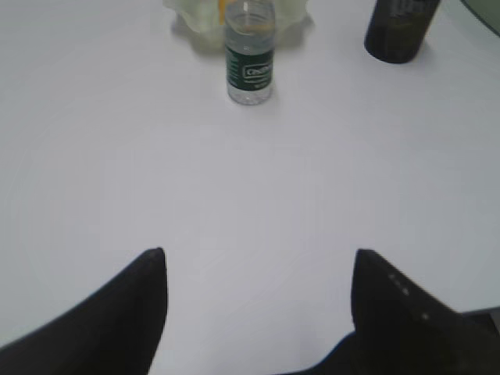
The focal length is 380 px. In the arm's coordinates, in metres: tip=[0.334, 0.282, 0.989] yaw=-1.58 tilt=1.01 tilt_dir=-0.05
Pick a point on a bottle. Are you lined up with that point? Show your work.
Bottle: at (251, 19)
Going straight down, the gripper lands: below the picture
Gap right in the picture ≈ 0.001 m
Gap up in the picture ≈ 0.326 m
Picture right, in the arm's axes = (cos(yaw), sin(yaw)) = (cos(-1.58), sin(-1.58)) = (-0.009, -1.000)
Picture up, in the arm's axes = (-sin(yaw), cos(yaw)) = (1.000, -0.009)
Move = gap right × picture right + gap up × picture up = 0.001 × (-0.009, -1.000) + 0.326 × (1.000, -0.009) = (0.326, -0.004) m
New position = tip + move = (0.334, 0.282) + (0.326, -0.004) = (0.660, 0.278) m
Distance to move = √(0.326² + (-0.004)²) = 0.326 m
Lined up (within 0.02 m)? 0.326 ≥ 0.02, so no
